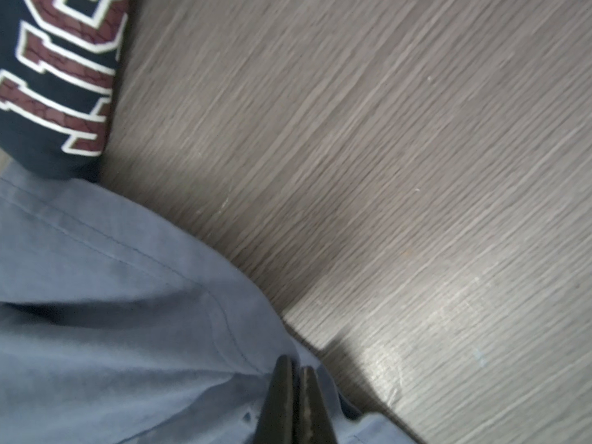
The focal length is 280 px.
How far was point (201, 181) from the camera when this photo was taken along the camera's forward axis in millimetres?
136

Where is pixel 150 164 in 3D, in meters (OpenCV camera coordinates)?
(-0.072, -0.027, 0.142)

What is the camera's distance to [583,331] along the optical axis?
0.343 feet

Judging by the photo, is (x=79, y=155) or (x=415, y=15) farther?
(x=79, y=155)

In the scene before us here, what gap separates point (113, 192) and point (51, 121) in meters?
0.037

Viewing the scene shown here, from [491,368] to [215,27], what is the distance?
7.31 inches

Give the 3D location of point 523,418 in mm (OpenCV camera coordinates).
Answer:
(100, 80, 115)

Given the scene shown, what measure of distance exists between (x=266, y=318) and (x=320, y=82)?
0.104m

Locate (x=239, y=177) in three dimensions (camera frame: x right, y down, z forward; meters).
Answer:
(-0.026, -0.019, 0.131)

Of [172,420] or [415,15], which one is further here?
[172,420]

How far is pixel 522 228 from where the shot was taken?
0.345 feet

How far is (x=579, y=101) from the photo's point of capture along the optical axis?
0.311ft

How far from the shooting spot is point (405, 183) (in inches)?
4.47

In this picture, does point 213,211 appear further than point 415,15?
Yes

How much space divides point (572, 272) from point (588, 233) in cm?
1.5

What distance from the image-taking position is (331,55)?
0.114 m

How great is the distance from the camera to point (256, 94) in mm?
124

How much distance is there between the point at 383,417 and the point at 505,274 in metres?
0.083

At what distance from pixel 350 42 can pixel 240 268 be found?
106 mm

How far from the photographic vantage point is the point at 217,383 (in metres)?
0.144

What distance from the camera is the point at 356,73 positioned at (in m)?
0.113
